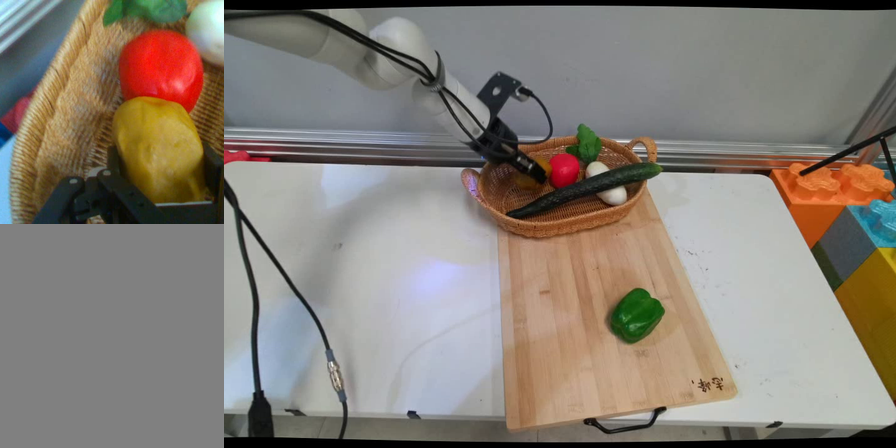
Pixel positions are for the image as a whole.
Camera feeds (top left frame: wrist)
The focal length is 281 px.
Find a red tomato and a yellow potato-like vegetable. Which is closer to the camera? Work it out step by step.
Red tomato: pixel (160, 65), depth ≈ 22.1 cm
Yellow potato-like vegetable: pixel (159, 147), depth ≈ 15.6 cm
Compare the depths: 15.6 < 22.1
Closer to the camera: yellow potato-like vegetable
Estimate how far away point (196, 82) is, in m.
0.226
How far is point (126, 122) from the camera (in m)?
0.175
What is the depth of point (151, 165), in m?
0.151
